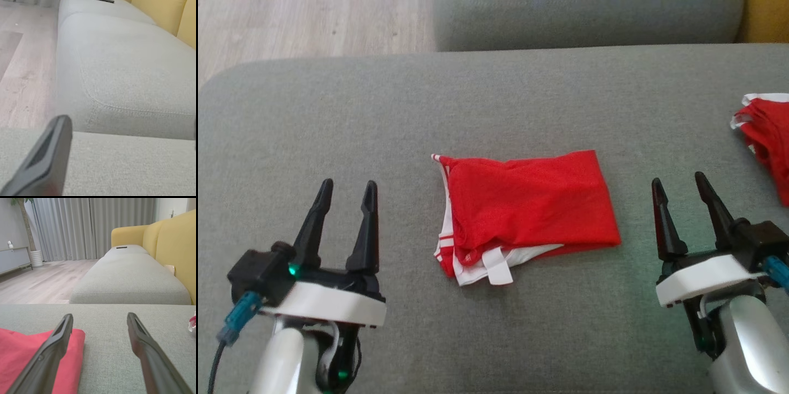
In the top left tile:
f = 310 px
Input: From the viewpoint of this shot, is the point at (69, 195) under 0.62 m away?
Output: Yes
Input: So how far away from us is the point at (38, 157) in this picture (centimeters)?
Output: ~9.2 cm
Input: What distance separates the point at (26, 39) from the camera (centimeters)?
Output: ~226.1 cm
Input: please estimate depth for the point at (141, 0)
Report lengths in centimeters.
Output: ~247.9 cm
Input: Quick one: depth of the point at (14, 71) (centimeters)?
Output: ~167.8 cm
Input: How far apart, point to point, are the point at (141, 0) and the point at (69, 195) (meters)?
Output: ~2.361 m
